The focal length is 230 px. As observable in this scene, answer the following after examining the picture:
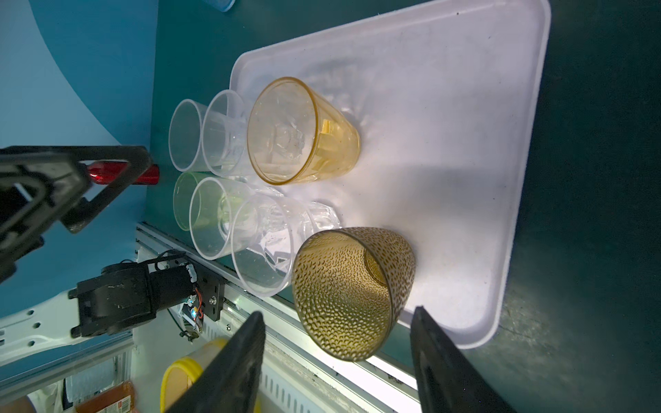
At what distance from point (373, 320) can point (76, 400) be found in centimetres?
96.2

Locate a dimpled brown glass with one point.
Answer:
(350, 286)

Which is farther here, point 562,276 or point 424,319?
point 562,276

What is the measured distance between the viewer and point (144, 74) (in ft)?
1.897

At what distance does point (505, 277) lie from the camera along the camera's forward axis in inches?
6.83

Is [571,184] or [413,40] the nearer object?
[571,184]

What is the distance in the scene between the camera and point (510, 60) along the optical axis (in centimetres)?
18.0

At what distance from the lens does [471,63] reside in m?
0.195

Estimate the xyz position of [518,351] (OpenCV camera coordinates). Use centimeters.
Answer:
(14.2, 11.6, 17.8)

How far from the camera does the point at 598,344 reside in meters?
0.155

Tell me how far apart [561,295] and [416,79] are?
0.641ft

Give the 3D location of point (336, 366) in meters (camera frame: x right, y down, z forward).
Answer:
(0.005, 0.193, 0.270)

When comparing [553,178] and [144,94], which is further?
[144,94]

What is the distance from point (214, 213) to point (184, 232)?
0.271 metres

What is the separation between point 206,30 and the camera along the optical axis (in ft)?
1.467

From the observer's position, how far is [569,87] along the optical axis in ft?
0.538

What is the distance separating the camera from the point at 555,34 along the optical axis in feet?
0.553

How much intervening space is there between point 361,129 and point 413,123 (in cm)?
5.4
